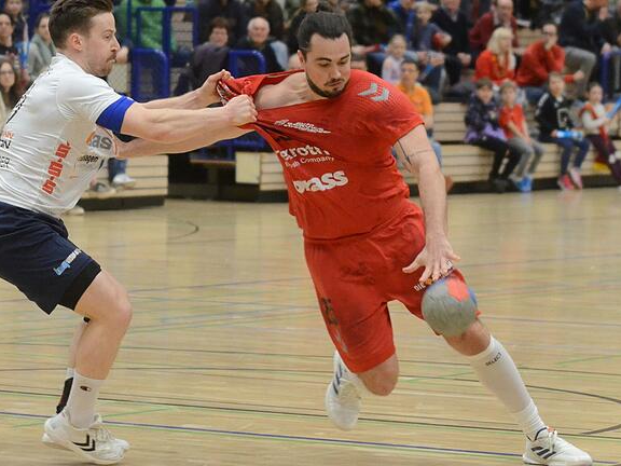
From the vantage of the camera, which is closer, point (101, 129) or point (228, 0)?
point (101, 129)

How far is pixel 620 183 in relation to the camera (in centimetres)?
2550

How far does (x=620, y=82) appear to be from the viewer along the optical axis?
2687cm

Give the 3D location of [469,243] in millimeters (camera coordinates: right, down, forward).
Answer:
(1601, 103, 15366)

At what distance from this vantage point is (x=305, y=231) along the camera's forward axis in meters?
6.41

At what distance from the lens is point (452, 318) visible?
5742 mm

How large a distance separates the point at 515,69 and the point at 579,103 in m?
1.19

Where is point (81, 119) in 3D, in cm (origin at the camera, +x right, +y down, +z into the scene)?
(-90, -45, 599)

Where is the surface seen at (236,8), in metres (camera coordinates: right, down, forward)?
(-1.06, -3.23, 21.86)

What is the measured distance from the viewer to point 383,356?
6260mm

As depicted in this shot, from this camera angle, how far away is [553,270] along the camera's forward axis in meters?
13.2

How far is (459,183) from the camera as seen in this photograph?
23.3 m

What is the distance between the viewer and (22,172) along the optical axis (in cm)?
607

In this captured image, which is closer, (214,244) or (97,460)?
(97,460)

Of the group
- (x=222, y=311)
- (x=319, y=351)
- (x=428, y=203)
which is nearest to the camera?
(x=428, y=203)

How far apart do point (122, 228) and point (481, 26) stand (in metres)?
10.5

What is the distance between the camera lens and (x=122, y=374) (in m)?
7.92

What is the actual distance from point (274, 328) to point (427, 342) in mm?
1067

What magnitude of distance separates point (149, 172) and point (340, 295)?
548 inches

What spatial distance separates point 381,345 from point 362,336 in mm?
85

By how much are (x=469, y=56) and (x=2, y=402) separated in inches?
729

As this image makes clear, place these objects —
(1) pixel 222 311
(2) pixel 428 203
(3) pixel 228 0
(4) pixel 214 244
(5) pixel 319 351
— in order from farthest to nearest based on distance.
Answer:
1. (3) pixel 228 0
2. (4) pixel 214 244
3. (1) pixel 222 311
4. (5) pixel 319 351
5. (2) pixel 428 203

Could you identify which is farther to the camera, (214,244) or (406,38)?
(406,38)
